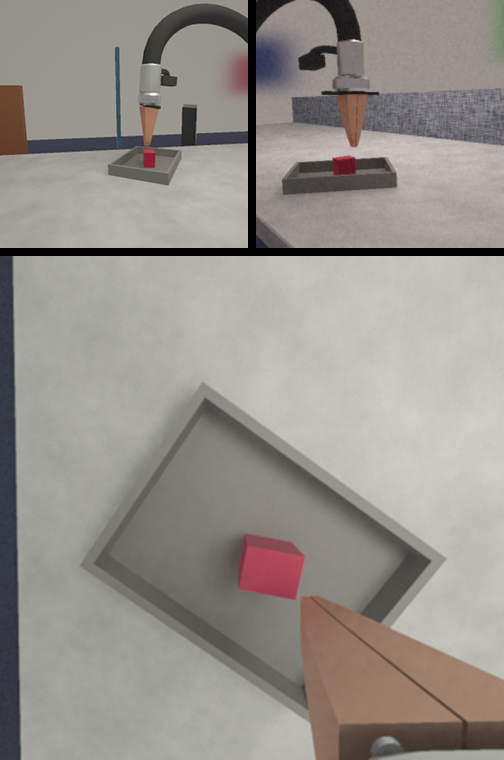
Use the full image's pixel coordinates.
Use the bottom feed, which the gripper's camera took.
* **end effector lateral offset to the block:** left: 1.7 cm
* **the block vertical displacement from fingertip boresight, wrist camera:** up: 1.5 cm
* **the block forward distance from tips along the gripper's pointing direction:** 1.8 cm
